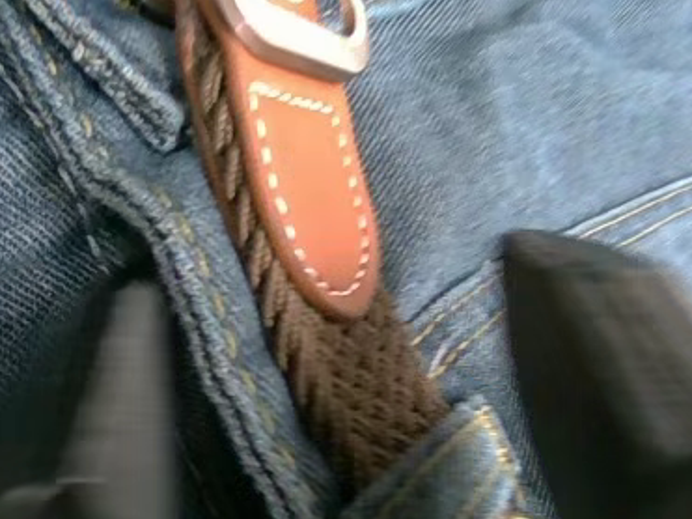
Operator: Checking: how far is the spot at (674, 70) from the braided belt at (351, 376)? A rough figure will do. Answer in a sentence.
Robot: The real-world distance between the spot at (674, 70) and the braided belt at (351, 376) is approximately 15 centimeters.
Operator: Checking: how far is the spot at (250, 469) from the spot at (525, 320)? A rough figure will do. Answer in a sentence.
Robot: The real-world distance between the spot at (250, 469) and the spot at (525, 320) is approximately 4 centimeters.
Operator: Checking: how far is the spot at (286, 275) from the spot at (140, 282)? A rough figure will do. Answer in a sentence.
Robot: The real-world distance between the spot at (286, 275) and the spot at (140, 282) is approximately 2 centimeters.
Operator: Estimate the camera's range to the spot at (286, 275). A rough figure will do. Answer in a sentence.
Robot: In this image, the depth of the spot at (286, 275) is roughly 10 centimeters.
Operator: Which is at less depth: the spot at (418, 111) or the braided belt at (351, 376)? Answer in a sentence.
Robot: For the spot at (418, 111) versus the braided belt at (351, 376), closer to the camera is the braided belt at (351, 376).
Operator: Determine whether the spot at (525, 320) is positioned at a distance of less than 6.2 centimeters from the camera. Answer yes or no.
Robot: No
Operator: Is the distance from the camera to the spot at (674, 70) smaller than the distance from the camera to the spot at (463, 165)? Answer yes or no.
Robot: No
